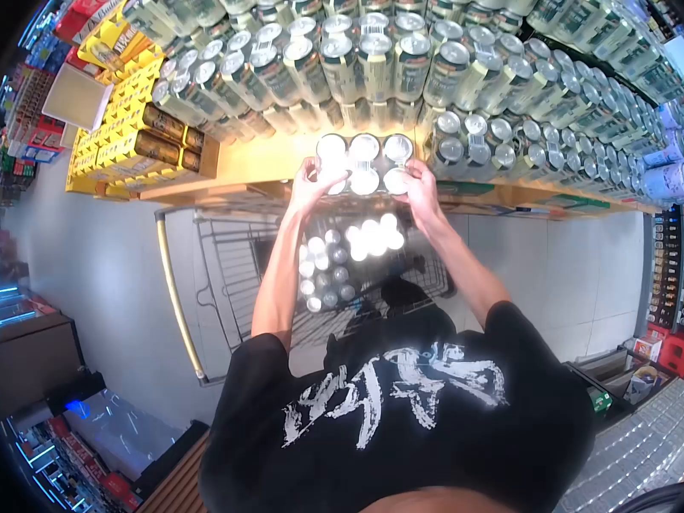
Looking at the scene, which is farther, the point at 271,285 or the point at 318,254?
the point at 318,254

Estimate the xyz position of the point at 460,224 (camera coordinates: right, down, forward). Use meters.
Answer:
(0.652, -0.176, 1.333)

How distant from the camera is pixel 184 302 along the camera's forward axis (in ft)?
5.071

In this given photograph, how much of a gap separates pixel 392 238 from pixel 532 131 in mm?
536

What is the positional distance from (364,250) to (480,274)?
1.626ft

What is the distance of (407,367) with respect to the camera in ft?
1.189

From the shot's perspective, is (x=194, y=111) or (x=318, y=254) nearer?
(x=194, y=111)

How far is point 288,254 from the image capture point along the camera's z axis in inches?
18.03

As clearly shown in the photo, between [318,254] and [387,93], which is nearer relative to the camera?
[387,93]

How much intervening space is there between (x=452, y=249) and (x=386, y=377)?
232mm

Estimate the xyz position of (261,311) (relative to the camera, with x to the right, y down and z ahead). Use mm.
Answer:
(-139, 94, 429)

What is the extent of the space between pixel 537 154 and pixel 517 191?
484 mm

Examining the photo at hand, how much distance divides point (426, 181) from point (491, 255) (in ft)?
4.368

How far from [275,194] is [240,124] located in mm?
307

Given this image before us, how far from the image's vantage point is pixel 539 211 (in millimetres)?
995

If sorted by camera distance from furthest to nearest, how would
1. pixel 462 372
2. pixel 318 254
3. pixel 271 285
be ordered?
1. pixel 318 254
2. pixel 271 285
3. pixel 462 372

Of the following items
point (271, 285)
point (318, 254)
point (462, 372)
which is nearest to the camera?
point (462, 372)

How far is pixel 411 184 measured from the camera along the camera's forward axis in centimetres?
43.3

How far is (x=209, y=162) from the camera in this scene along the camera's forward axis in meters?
0.664

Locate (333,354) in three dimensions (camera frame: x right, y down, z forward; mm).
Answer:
(-24, 236, 604)

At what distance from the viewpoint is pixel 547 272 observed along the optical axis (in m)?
1.357

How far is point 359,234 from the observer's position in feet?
2.870

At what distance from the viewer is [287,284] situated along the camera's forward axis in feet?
1.474
